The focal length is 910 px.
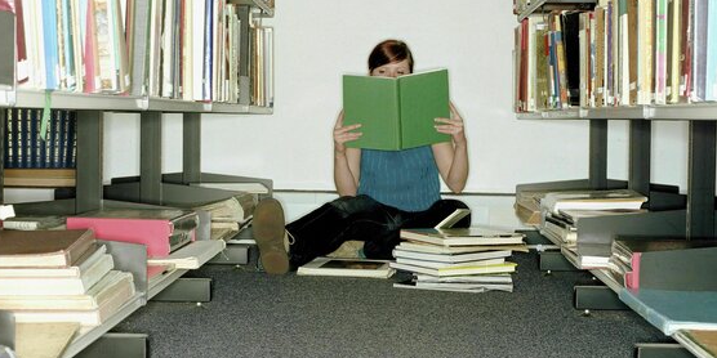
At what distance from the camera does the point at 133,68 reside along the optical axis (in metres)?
1.98

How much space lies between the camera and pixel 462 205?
3597 millimetres

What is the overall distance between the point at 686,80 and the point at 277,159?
2680 millimetres

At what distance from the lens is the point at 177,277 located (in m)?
2.45

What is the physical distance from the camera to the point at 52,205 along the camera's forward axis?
8.00 ft

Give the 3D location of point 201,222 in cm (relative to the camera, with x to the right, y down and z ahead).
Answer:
(-46, 13, 265)

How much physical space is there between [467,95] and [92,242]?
101 inches

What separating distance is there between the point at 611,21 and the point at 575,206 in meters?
0.58

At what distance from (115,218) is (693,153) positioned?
4.53 feet

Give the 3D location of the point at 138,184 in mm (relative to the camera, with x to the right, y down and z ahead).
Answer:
(-730, 19, 3032)

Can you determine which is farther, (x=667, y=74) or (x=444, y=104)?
(x=444, y=104)

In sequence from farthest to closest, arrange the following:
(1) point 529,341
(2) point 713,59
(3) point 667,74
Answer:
1. (1) point 529,341
2. (3) point 667,74
3. (2) point 713,59

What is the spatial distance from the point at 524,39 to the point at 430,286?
4.09ft

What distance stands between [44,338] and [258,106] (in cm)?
235

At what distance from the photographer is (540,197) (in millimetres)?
3331

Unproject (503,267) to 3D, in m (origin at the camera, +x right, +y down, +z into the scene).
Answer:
(0.47, 0.28, 2.96)

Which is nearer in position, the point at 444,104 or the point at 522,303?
the point at 522,303

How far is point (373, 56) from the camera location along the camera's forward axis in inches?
142

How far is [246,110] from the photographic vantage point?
11.4 ft

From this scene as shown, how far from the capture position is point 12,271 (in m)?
1.52

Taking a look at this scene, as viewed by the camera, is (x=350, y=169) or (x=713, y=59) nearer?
(x=713, y=59)

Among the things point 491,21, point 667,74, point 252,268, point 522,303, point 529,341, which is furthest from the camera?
point 491,21

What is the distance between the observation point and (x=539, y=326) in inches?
93.4
